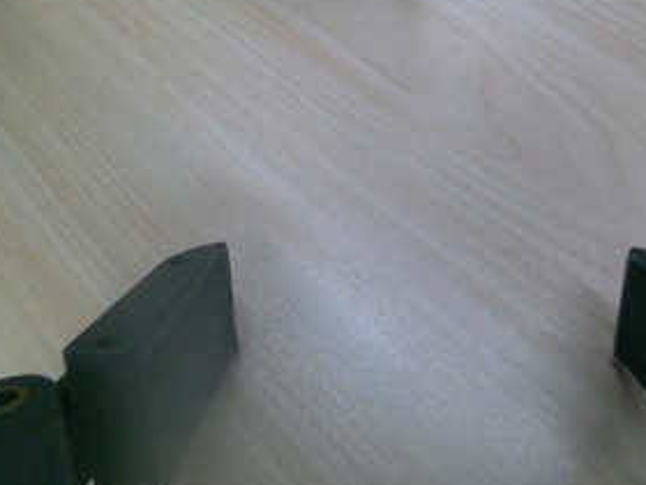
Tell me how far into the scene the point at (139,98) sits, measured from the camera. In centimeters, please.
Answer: 14.1 cm
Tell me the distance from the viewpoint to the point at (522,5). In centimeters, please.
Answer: 14.6 cm
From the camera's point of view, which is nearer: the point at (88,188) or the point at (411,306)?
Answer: the point at (411,306)
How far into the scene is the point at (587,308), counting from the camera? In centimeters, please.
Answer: 10.1 cm
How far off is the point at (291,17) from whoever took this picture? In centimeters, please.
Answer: 15.1 cm
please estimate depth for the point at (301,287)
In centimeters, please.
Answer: 11.0 cm
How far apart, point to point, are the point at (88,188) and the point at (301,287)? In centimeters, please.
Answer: 5.9 cm
